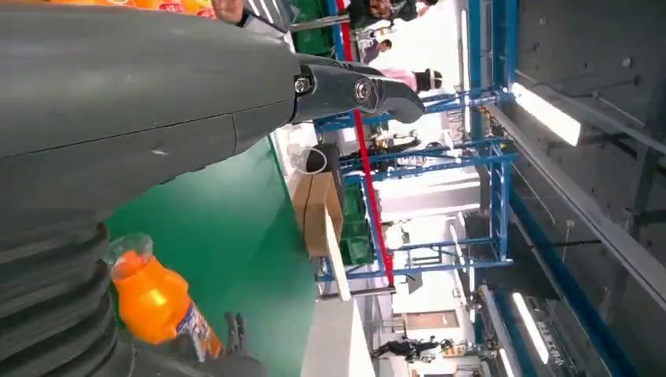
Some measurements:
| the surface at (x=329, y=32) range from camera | 238 cm |
